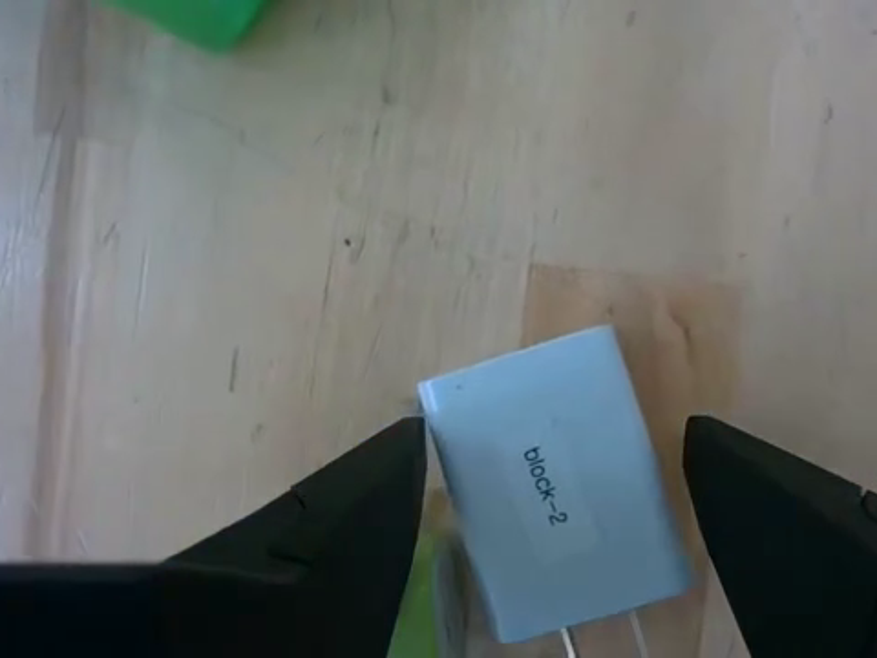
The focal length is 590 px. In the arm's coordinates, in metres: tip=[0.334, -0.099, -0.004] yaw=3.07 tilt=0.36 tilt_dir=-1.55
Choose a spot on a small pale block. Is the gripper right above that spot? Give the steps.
Small pale block: at (560, 479)
Going straight down, the gripper lands at: (560, 437)
Error right in the picture: about -0.001 m
Error up in the picture: about -0.006 m
Picture right, in the arm's axes = (cos(yaw), sin(yaw)) = (cos(3.07), sin(3.07)) = (-0.997, 0.072)
Picture up, in the arm's axes = (-sin(yaw), cos(yaw)) = (-0.072, -0.997)
Move = error right * picture right + error up * picture up = -0.001 * (-0.997, 0.072) + (-0.006) * (-0.072, -0.997) = (0.001, 0.006) m
Goal = tip + move = (0.334, -0.099) + (0.001, 0.006) = (0.335, -0.093) m
Length of the move = sqrt(0.001^2 + 0.006^2) = 0.006 m
Lined up (within 0.02 m)? 0.006 < 0.02, so yes
